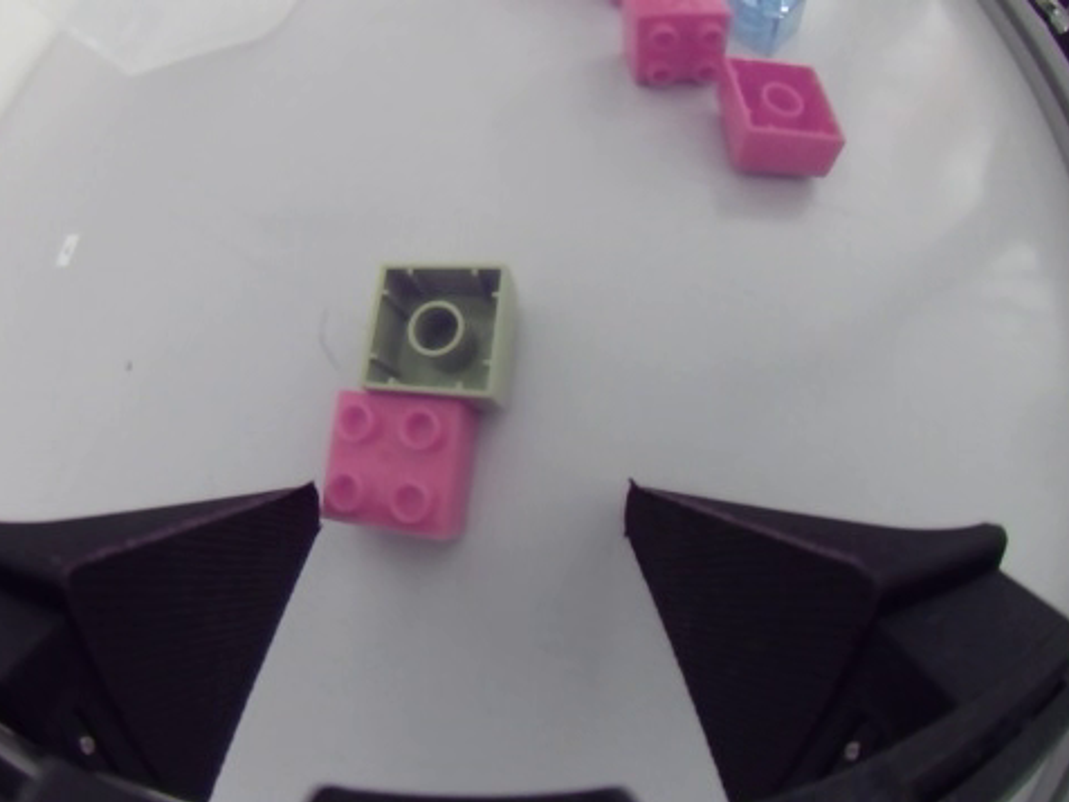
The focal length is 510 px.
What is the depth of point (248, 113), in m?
0.188
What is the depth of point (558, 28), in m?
0.162
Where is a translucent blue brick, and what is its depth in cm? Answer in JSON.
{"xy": [769, 34], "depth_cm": 13.1}
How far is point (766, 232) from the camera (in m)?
0.125
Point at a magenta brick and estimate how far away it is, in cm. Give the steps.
Position in the image: (405, 436)
Edges: (391, 529), (408, 397)
Size in the image = sqrt((408 - 391)^2 + (529 - 397)^2) = 133 px
True size ≈ 3.0 cm
Distance = focal length * true size / size in the image = 510 * 3.0 / 133 = 11.5 cm
